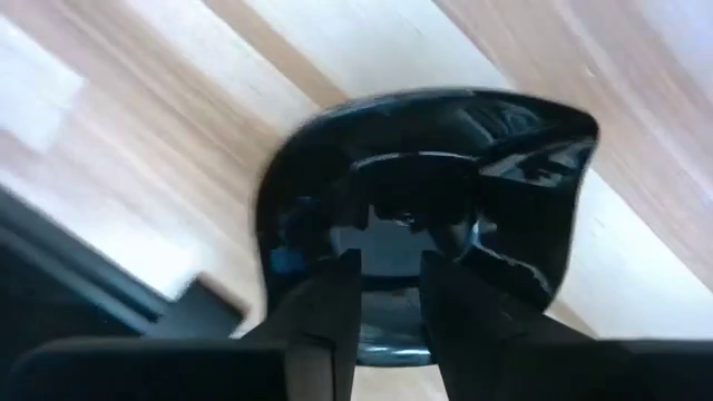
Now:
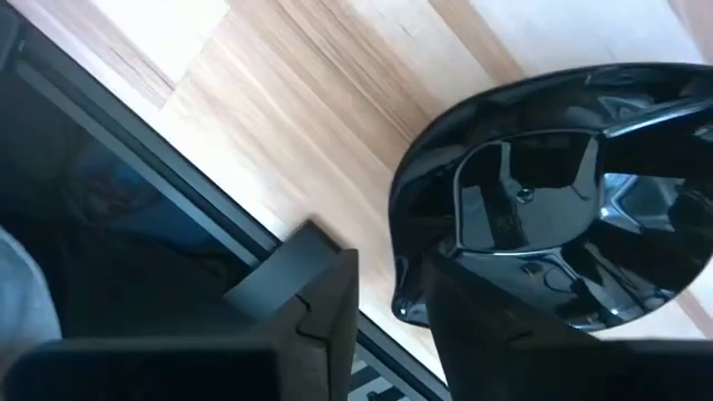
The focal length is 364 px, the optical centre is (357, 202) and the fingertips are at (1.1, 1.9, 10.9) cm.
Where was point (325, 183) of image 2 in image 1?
[207, 241]
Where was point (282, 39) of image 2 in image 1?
[138, 104]
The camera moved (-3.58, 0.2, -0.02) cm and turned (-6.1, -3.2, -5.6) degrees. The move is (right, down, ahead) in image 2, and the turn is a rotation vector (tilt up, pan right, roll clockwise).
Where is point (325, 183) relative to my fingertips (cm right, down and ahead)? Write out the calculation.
Match in image 1: (207, 241)
Lens distortion: small
With the camera's turn undone = (207, 241) rotated by (6.1, 3.2, 5.6) degrees = (230, 188)
Shift in x = 230 - 325 = -95 px
Pixels from centre = 230 - 357 = -127 px
Depth = (focal length * move right - pixels from centre * move ahead) / shift = (364 * (-3.58) - (-127) * (-0.02)) / (-95) = (-1303.12 - 2.54) / (-95) = -1305.66 / (-95) = 13.7 cm
Right of the camera = (x - centre x) * depth / focal length = (325 - 357) * 13.7 / 364 = -1.2 cm
Down from the camera = (y - centre y) * depth / focal length = (183 - 202) * 13.7 / 364 = -0.7 cm
From the fingertips = (right, down, depth) - fingertips = (-1.2, -0.7, 13.7) - (1.1, 1.9, 10.9) = (-2.3, -2.6, 2.8) cm
Is that point where the fingertips would close? no
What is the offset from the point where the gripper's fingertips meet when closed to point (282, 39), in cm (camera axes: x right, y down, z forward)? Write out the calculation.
Match in image 1: (138, 104)
Lens distortion: small
With the camera's turn undone = (138, 104) rotated by (6.1, 3.2, 5.6) degrees = (170, 44)
Shift in x = 170 - 282 = -112 px
Pixels from centre = 170 - 357 = -187 px
Depth = (focal length * move right - pixels from centre * move ahead) / shift = (364 * (-3.58) - (-187) * (-0.02)) / (-112) = (-1303.12 - 3.74) / (-112) = -1306.86 / (-112) = 11.7 cm
Right of the camera = (x - centre x) * depth / focal length = (282 - 357) * 11.7 / 364 = -2.4 cm
Down from the camera = (y - centre y) * depth / focal length = (39 - 202) * 11.7 / 364 = -5.2 cm
From the fingertips = (right, down, depth) - fingertips = (-2.4, -5.2, 11.7) - (1.1, 1.9, 10.9) = (-3.5, -7.1, 0.8) cm
Is that point where the fingertips would close? no
